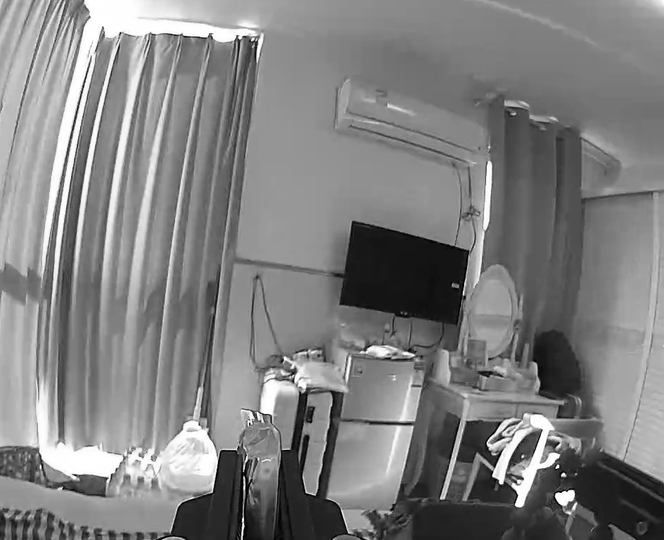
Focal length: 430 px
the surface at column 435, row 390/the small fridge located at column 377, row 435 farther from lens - The surface at column 435, row 390.
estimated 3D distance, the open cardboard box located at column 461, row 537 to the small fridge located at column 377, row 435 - 1.6 m.
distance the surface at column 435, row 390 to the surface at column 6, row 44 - 2.5 m.
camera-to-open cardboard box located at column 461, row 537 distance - 0.4 m.
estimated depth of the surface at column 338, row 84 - 2.3 m.
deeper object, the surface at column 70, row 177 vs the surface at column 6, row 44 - The surface at column 70, row 177.
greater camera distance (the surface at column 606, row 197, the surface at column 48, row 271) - The surface at column 606, row 197.
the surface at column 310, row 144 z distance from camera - 2.3 m.
